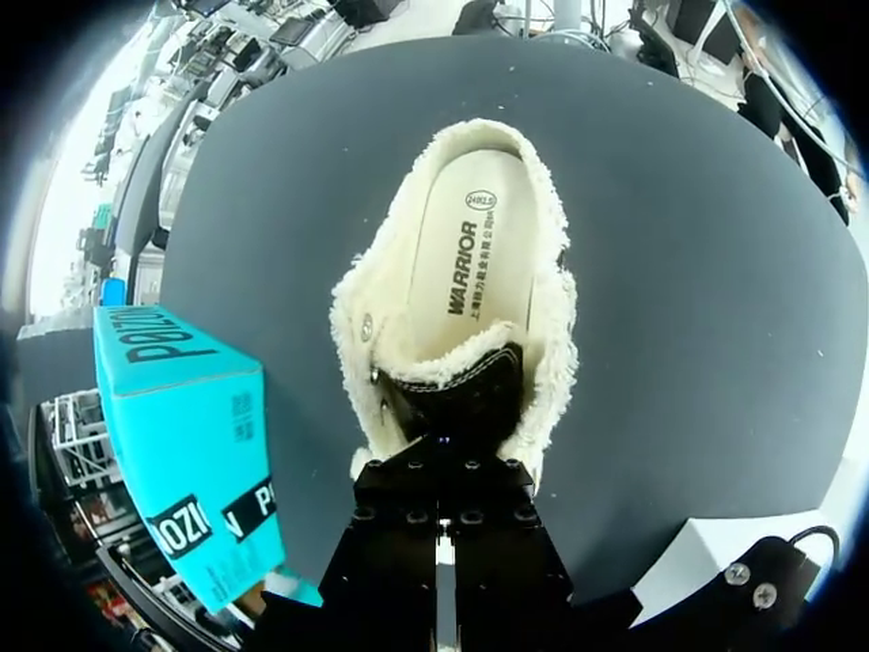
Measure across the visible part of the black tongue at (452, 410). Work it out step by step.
Actual span ≈ 5.1 cm
Edges: (399, 425), (522, 391)
Span in pixels = √((522 - 399)² + (425 - 391)²) = 128 px
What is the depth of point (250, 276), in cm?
23.5
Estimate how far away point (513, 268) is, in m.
0.140
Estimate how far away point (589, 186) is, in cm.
15.0
